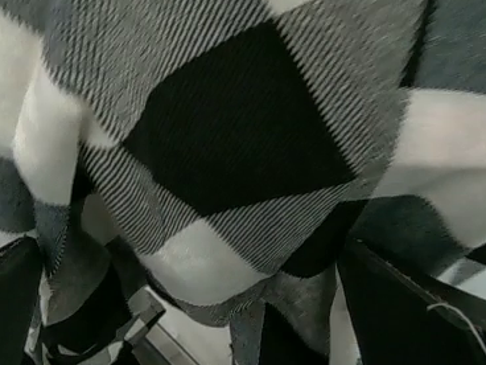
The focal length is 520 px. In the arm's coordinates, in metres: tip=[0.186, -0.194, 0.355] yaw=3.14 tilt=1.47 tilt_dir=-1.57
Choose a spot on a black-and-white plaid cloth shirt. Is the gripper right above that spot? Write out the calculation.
Black-and-white plaid cloth shirt: at (211, 65)
Spot straight below the gripper: (193, 255)
Gap right in the image: about 0.007 m
Gap up in the image: about 0.002 m
Image right, in the arm's axes = (cos(yaw), sin(yaw)) = (cos(3.14), sin(3.14)) = (-1.000, 0.002)
Image up, in the arm's axes = (-sin(yaw), cos(yaw)) = (-0.002, -1.000)
Move = gap right * image right + gap up * image up = 0.007 * (-1.000, 0.002) + 0.002 * (-0.002, -1.000) = (-0.007, -0.002) m
New position = tip + move = (0.186, -0.194) + (-0.007, -0.002) = (0.179, -0.196) m
Distance to move = sqrt((-0.007)^2 + (-0.002)^2) = 0.007 m
Lined up (within 0.02 m)? 0.007 < 0.02, so yes
